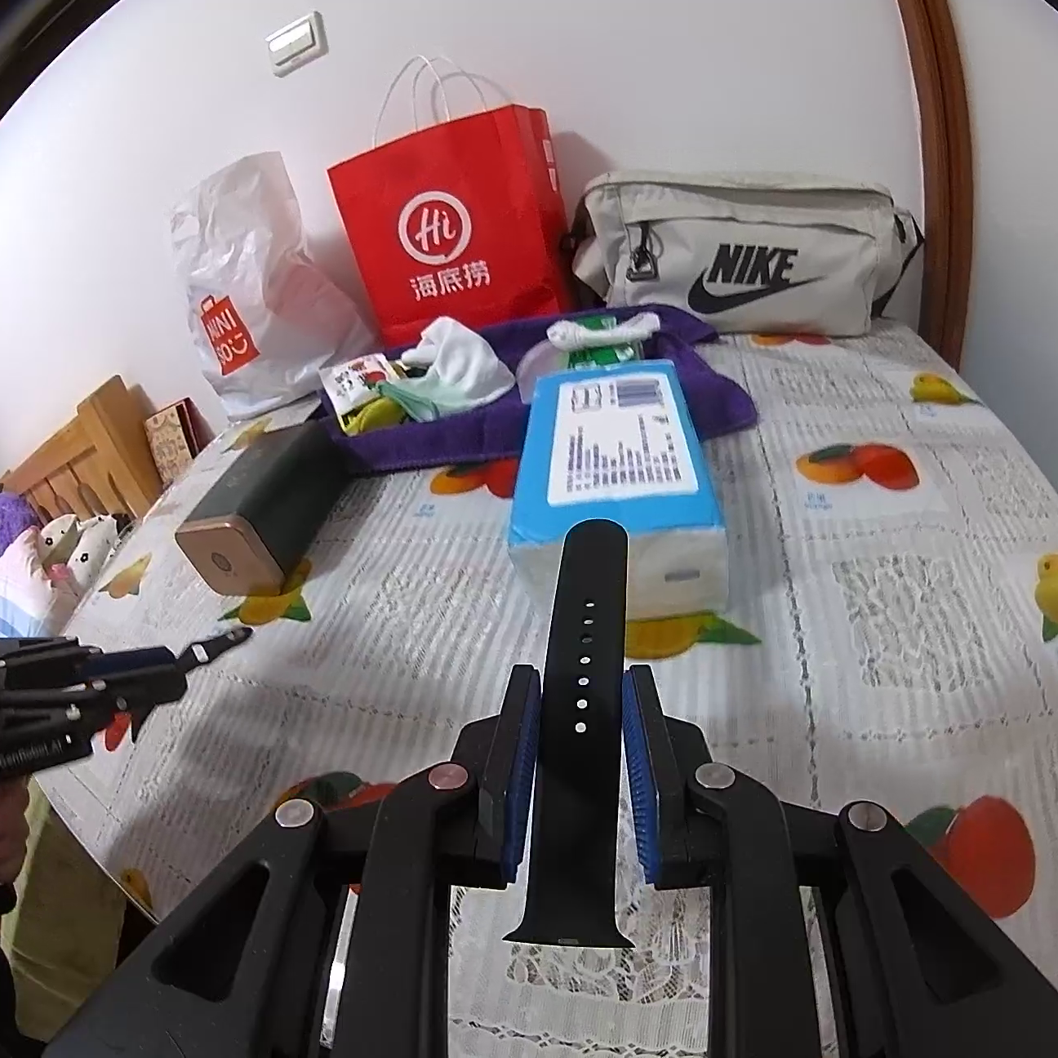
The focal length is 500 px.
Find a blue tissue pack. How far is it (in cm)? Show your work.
Pixel: (620, 479)
Edges: (511, 505), (714, 482)
Apparent size = √((714 − 511)² + (505 − 482)²) = 204 px
Real size ≈ 8.8 cm
Distance from the camera = focal length × real size ÷ apparent size = 500 × 8.8 ÷ 204 = 21.6 cm
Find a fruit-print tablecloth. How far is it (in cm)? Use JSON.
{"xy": [939, 618], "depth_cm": 19.6}
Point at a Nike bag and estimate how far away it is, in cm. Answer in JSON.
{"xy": [743, 259], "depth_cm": 41.0}
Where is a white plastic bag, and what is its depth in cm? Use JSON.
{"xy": [253, 300], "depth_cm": 42.1}
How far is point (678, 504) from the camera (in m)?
0.199
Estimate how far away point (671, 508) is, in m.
0.199
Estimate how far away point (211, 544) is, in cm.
26.3
